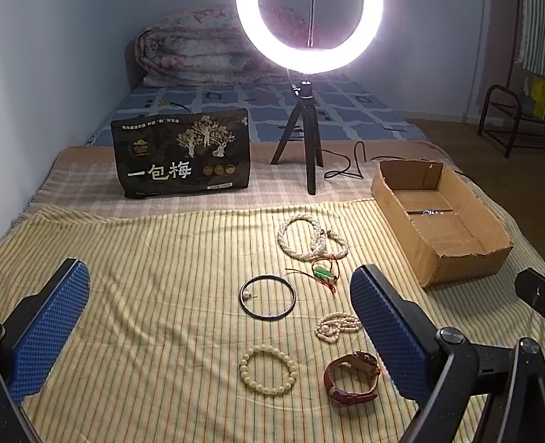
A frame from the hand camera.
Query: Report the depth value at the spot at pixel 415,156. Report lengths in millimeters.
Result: Approx. 760 mm.
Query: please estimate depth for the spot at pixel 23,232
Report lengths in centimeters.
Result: Approx. 41.6 cm.
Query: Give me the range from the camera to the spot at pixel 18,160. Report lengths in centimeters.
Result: Approx. 45.3 cm.
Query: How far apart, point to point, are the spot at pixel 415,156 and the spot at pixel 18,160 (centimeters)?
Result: Approx. 88.1 cm.
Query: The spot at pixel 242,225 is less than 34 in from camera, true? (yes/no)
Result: Yes.
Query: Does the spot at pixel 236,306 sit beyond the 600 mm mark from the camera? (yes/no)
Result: No.
